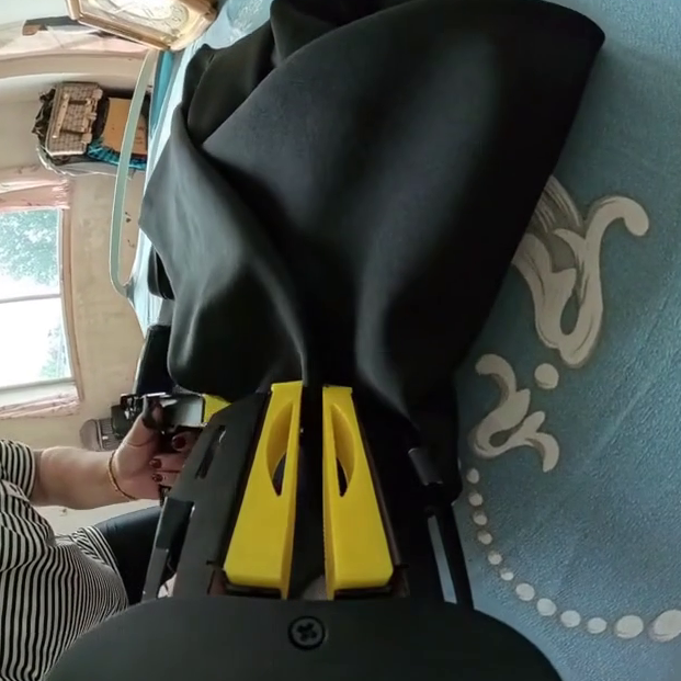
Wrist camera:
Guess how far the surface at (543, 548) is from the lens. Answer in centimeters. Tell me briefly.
Close to 9.4 centimetres.
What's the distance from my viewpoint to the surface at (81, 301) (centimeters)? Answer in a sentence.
It's 231.3 centimetres away.
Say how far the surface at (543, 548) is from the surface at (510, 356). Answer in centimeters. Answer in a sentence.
It's about 8.3 centimetres.
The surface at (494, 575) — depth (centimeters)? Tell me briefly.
10.8 centimetres.
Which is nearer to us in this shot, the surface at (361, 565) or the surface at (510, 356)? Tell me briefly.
the surface at (361, 565)
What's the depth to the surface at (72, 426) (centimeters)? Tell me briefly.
Estimated at 264.6 centimetres.
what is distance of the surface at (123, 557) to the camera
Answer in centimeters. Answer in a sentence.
The surface at (123, 557) sits about 38.5 centimetres away.
